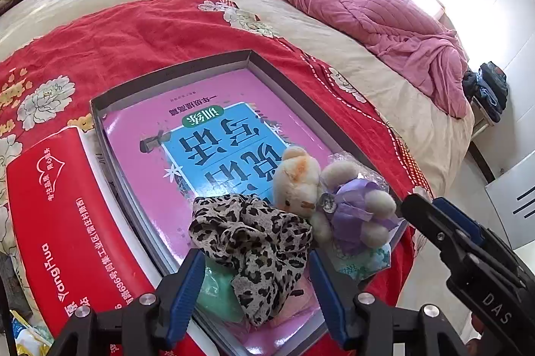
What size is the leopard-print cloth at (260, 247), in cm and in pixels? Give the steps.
Real span ≈ 8.3 cm
Endpoints: (224, 196), (292, 290)
Span in the image = √((292 - 224)² + (290 - 196)²) = 116 px
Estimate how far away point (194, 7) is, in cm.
37.8
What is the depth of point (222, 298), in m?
0.131
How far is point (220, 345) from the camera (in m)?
0.130
